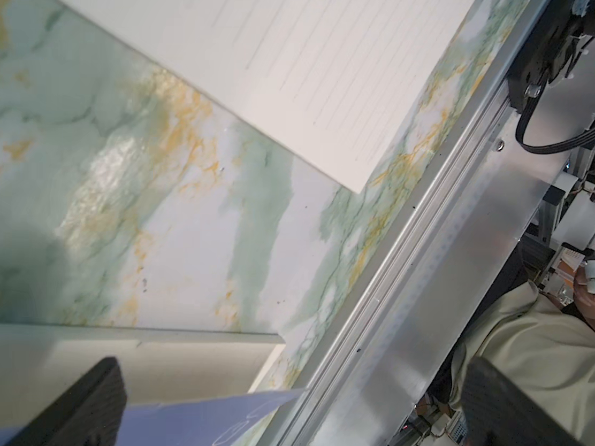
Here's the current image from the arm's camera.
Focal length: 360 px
Work out how far the point at 262,245 is from the point at 169,159. (Unit: centimeters) Leave out the unit.
6.3

Is it the point at 304,341 or the point at 352,124 that's closer to the camera?
point at 352,124

Need the farther of the point at 10,275 and the point at 262,245 from the camera.
point at 262,245

what depth is the point at 337,145 at
(Unit: centimeters) Leave out the unit.
15.4

Quick one: depth of the point at 14,250? (Unit: centimeters) Leave out the unit.
8.5

What depth does the camera see the point at 169,159 at? (Unit: centimeters) Leave out the unit.
10.2

